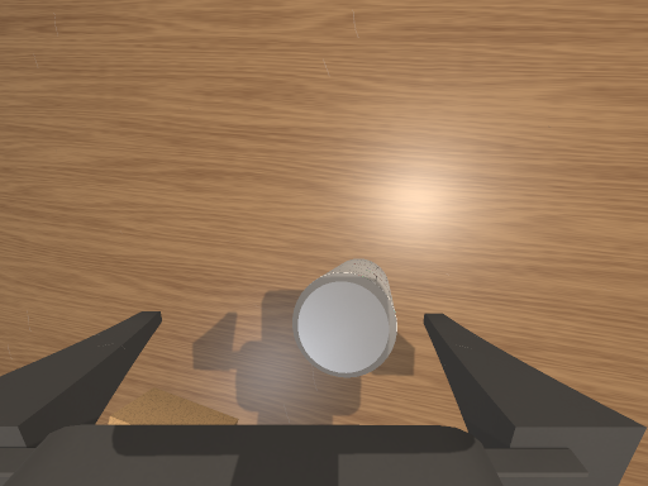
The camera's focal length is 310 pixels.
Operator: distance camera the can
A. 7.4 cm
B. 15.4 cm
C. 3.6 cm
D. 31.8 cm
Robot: B. 15.4 cm
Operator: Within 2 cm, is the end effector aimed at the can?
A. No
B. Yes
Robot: A. No
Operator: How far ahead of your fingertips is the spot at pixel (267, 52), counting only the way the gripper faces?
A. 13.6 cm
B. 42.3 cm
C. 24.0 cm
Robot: C. 24.0 cm
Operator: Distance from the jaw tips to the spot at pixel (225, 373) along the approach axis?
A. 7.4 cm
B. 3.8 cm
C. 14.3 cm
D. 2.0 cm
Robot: C. 14.3 cm
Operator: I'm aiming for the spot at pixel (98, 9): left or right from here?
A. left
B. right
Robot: A. left
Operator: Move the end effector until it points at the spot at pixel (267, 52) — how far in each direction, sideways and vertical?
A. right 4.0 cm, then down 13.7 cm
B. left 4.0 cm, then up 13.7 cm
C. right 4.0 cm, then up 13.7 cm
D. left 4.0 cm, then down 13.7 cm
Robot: B. left 4.0 cm, then up 13.7 cm
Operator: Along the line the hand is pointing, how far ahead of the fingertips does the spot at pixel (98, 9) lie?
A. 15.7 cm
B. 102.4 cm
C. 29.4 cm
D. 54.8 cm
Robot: C. 29.4 cm
